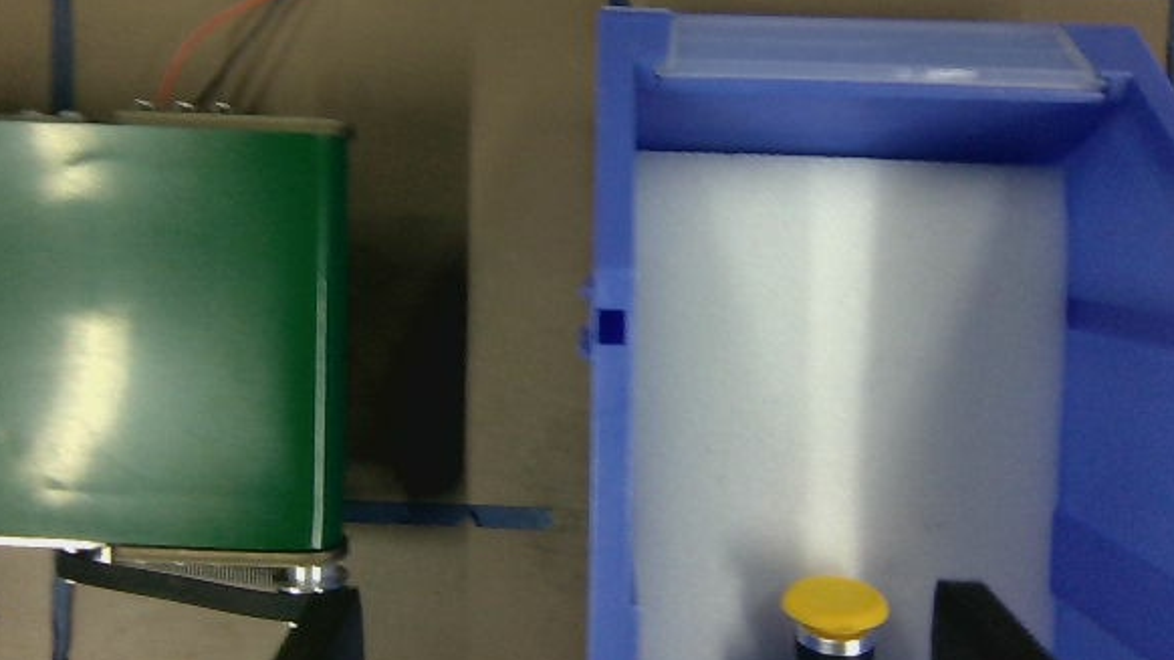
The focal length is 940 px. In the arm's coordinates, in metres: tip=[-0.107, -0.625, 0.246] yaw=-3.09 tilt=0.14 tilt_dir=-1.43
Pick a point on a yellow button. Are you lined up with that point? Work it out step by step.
Yellow button: pixel (832, 606)
Spot straight below the gripper: (621, 481)
Error right in the image: about 0.082 m
Error up in the image: about -0.067 m
Image right, in the arm's axes = (cos(yaw), sin(yaw)) = (cos(-3.09), sin(-3.09)) = (-0.999, -0.052)
Image up, in the arm's axes = (-sin(yaw), cos(yaw)) = (0.052, -0.999)
Move = error right * image right + error up * image up = 0.082 * (-0.999, -0.052) + (-0.067) * (0.052, -0.999) = (-0.085, 0.063) m
Goal = tip + move = (-0.107, -0.625) + (-0.085, 0.063) = (-0.192, -0.562) m
Length of the move = sqrt((-0.085)^2 + 0.063^2) = 0.106 m
Lined up (within 0.02 m)? 0.106 >= 0.02, so no
